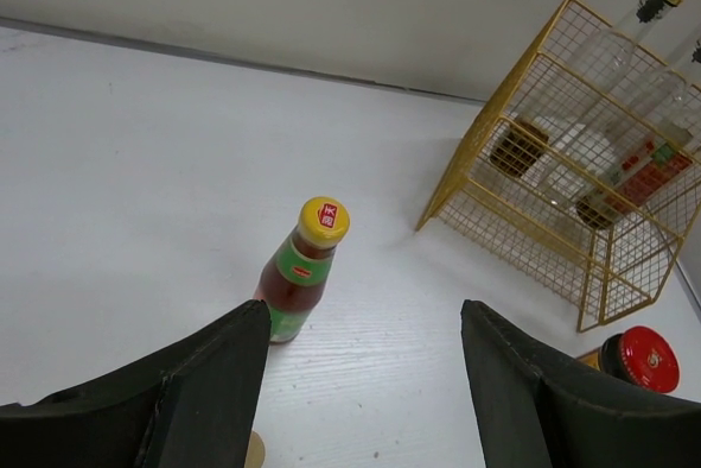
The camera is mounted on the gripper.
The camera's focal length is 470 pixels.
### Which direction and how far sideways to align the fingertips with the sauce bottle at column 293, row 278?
Left by 5.9 cm

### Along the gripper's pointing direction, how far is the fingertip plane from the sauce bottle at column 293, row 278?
12.1 cm

